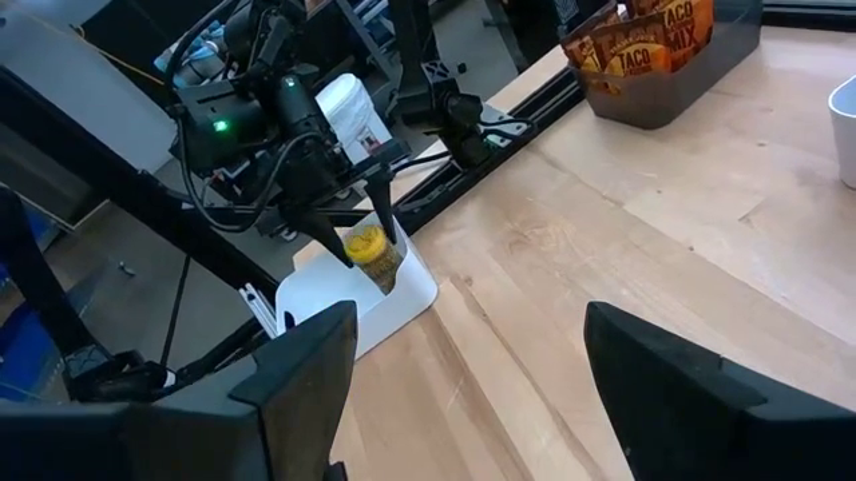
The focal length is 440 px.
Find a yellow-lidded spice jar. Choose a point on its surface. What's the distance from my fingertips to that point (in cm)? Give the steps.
Where the fingertips would meet: at (470, 316), depth: about 10.9 cm
Yellow-lidded spice jar: at (369, 249), depth: about 46.7 cm
Forward = object depth - fingertip depth = 46.7 - 10.9 = 35.8 cm
Right of the fingertips: about -7.4 cm
Down from the fingertips: about -1.1 cm
Distance = sqrt(forward^2 + right^2 + down^2) = sqrt(35.8^2 + (-7.4)^2 + (-1.1)^2) = 36.6 cm
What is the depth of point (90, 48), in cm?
369.2
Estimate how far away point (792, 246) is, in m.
0.352
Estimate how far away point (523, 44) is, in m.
2.297
